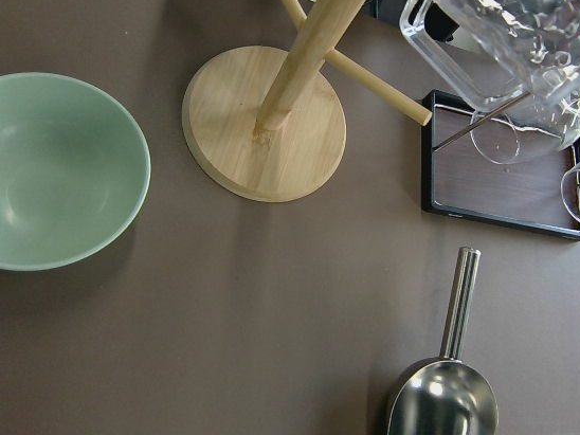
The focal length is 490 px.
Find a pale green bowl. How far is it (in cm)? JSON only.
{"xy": [74, 149], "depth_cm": 36.1}
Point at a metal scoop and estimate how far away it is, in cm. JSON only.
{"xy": [442, 397], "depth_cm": 40.4}
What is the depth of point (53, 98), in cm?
34.2
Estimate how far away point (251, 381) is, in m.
0.376
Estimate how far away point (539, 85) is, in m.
0.202
